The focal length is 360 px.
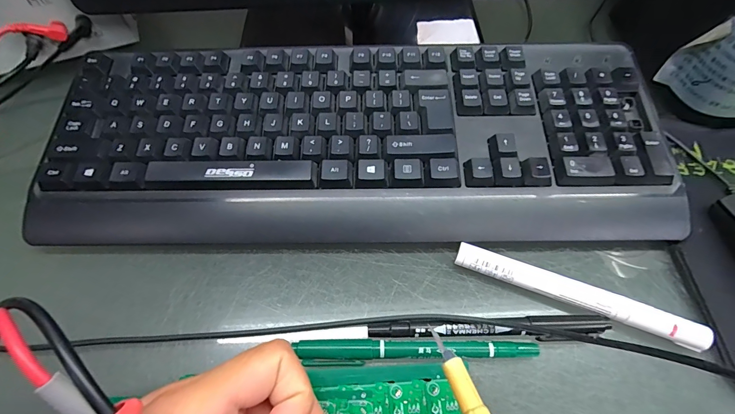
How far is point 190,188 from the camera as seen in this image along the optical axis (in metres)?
0.242

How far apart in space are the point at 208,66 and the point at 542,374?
311 mm

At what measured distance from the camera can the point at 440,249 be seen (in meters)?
0.244

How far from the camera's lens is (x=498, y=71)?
268mm

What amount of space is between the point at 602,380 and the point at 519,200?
11.3 cm

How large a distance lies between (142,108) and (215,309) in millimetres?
158

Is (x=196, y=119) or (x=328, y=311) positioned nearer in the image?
(x=328, y=311)

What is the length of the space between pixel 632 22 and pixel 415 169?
26.7cm

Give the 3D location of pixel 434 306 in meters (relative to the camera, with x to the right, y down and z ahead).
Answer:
(0.042, 0.062, 0.224)

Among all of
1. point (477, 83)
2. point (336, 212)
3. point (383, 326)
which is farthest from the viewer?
point (477, 83)

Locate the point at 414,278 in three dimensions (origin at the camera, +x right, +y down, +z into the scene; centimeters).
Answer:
(3.1, 4.6, 23.3)

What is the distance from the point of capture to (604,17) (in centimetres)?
36.0

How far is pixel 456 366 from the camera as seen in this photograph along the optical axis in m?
0.148

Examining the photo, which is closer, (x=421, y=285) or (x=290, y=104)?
(x=421, y=285)

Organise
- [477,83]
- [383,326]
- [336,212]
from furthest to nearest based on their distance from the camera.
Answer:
[477,83] → [336,212] → [383,326]

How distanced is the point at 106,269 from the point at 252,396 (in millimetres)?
173

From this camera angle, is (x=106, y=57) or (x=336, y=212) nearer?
(x=336, y=212)

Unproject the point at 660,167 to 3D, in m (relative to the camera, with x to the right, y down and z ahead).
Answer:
(0.192, -0.026, 0.234)

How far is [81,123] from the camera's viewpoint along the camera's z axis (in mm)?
259

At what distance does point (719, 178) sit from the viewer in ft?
0.855

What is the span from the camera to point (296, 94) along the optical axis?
0.865ft

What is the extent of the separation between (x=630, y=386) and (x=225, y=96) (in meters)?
0.320

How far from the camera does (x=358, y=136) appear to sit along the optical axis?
0.249m
